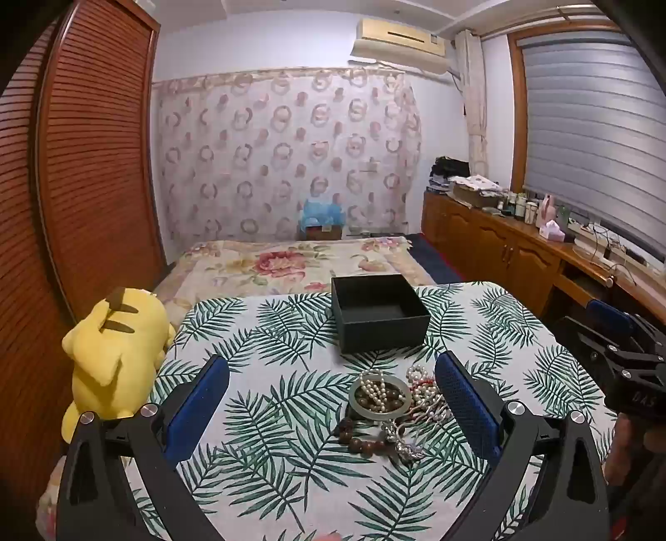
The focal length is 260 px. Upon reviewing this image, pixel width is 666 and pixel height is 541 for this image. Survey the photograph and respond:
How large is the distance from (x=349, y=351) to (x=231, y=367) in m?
0.170

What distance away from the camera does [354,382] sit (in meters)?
0.287

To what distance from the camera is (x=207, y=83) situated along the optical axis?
144.9 cm

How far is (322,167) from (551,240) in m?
1.819

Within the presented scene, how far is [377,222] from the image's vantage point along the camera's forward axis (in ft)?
7.504

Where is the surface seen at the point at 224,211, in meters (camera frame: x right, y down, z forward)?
(-0.936, -0.623, 2.016)

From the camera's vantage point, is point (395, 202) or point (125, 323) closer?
point (125, 323)

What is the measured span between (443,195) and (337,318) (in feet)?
6.767

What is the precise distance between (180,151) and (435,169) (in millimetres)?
2288

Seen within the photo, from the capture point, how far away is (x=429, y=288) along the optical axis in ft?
1.692

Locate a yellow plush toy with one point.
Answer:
(112, 354)

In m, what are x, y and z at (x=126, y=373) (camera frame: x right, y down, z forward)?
(-0.461, 0.201, 0.408)

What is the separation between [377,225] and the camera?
2.299 meters

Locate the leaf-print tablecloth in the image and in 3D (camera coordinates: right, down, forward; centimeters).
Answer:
[258, 449], at (-7.9, 17.7, 22.3)

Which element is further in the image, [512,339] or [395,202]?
[395,202]

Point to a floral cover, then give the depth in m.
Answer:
[291,261], 1.308 m

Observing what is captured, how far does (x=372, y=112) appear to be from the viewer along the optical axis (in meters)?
1.834

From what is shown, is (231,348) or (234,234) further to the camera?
(234,234)

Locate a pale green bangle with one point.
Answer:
[356, 406]

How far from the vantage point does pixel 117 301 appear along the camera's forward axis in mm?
499

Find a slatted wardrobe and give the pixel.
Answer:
[83,166]

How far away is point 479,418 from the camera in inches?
2.63
